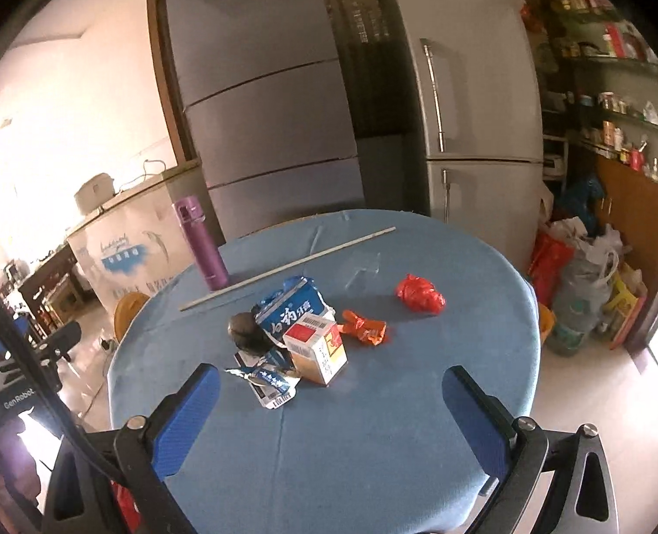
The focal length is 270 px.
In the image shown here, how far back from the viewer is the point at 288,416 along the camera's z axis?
29.2cm

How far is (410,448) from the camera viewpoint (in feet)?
0.754

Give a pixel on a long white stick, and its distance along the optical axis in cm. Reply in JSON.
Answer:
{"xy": [287, 267], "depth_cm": 61.8}

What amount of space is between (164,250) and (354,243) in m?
1.011

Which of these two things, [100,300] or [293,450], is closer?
[293,450]

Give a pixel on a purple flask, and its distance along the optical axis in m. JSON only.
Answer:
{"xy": [201, 244], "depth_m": 0.543}

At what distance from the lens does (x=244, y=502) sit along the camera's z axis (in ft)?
0.637

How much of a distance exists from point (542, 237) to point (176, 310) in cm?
141.2

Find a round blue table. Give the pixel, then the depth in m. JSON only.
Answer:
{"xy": [368, 437], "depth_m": 0.252}

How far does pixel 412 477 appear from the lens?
20.0 cm

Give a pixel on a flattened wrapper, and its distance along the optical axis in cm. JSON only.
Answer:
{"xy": [266, 387], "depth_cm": 29.5}

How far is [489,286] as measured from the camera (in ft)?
1.419

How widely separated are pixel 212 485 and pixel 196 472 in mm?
29

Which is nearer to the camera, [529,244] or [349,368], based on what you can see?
[349,368]

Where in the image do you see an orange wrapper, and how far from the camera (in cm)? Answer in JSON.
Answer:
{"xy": [366, 326], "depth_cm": 38.0}

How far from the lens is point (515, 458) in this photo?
0.047 meters

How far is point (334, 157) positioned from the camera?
0.851 m

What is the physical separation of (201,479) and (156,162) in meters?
1.834

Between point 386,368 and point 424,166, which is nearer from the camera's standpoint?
point 386,368

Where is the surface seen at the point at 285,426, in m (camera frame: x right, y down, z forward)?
(-0.054, 0.192, 0.281)

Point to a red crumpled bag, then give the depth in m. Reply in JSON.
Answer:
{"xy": [420, 294], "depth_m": 0.398}

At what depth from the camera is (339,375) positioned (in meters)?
0.337

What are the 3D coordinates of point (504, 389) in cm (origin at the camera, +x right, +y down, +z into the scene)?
(22.3, 15.0, 25.7)
